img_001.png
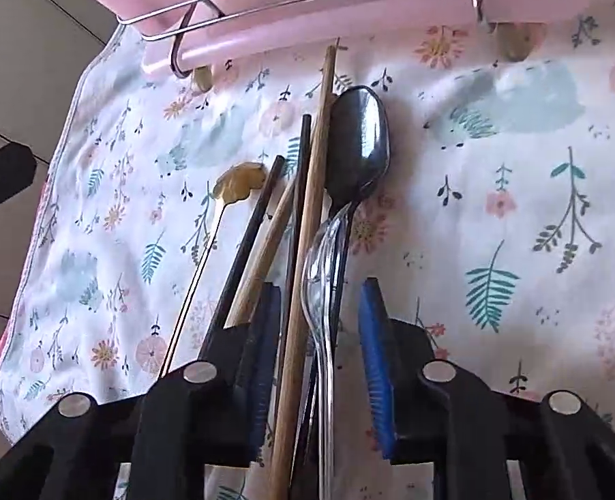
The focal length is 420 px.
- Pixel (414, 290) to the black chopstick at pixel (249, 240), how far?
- 7.7 cm
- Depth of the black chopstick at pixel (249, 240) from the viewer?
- 18.9 cm
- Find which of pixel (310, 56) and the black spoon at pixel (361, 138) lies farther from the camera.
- pixel (310, 56)
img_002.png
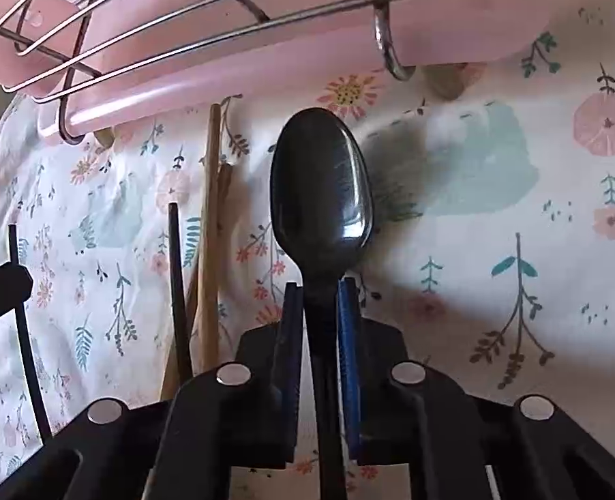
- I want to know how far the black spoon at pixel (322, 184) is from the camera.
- 13.0 cm
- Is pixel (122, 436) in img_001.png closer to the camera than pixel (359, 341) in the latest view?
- yep
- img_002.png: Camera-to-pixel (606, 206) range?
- 9.9 cm
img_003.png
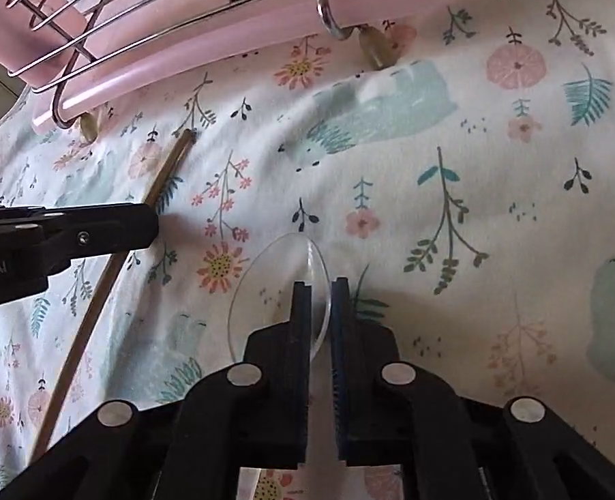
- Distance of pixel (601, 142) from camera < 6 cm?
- nope
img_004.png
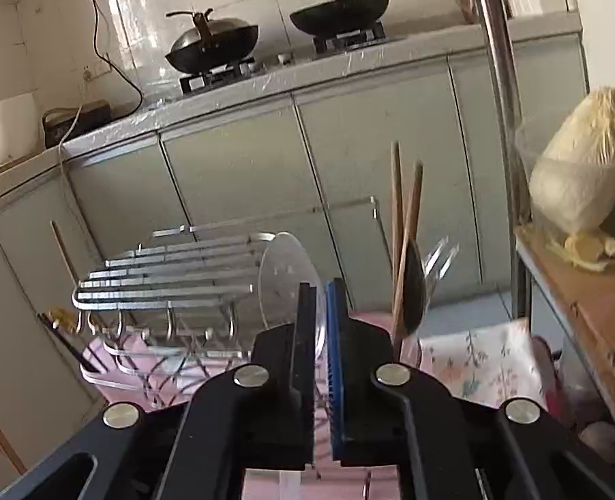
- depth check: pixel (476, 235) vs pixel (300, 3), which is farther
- pixel (300, 3)
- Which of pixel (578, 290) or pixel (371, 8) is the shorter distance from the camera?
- pixel (578, 290)
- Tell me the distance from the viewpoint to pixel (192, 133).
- 106.5 cm
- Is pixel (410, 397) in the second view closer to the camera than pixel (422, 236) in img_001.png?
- yep
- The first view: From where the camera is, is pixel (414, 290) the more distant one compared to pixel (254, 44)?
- nope
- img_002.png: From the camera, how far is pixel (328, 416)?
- 11.0 cm
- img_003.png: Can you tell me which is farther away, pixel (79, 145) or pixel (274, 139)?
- pixel (79, 145)
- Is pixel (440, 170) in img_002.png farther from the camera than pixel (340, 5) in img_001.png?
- nope
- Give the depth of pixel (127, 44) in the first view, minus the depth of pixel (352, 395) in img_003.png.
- 24.3 cm
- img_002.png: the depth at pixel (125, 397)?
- 18.5 cm
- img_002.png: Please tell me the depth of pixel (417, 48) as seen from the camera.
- 10.4 cm
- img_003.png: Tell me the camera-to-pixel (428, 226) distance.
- 12.5 cm
